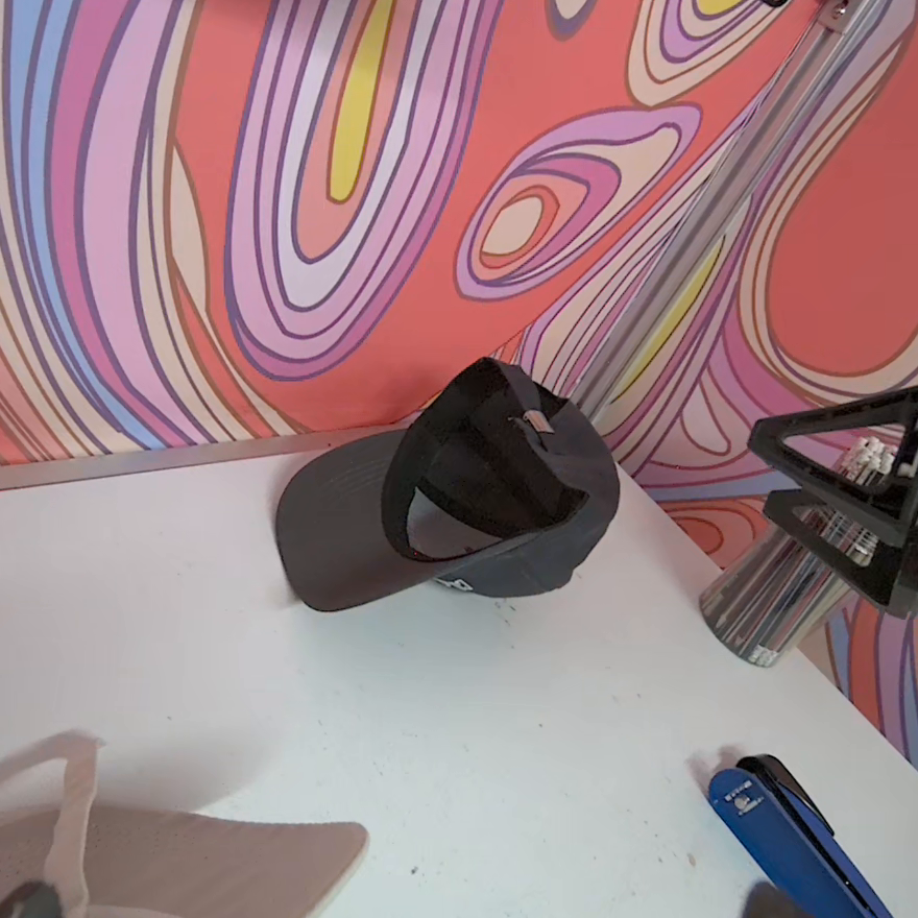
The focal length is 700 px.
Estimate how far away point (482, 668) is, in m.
0.492
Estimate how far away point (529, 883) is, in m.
0.392
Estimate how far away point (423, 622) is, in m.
0.498
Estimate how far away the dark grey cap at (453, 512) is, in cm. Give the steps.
Real size ≈ 23.6 cm
Edges: (304, 602), (593, 429)
Size in pixels = sqrt((593 - 304)^2 + (602 - 429)^2) = 337 px
Depth = focal length * real size / size in pixels = 700 * 23.6 / 337 = 49.0 cm
